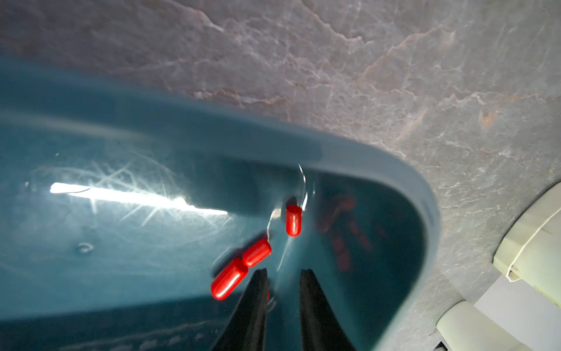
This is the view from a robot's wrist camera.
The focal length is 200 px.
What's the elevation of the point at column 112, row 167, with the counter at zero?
0 mm

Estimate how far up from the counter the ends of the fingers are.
34 mm

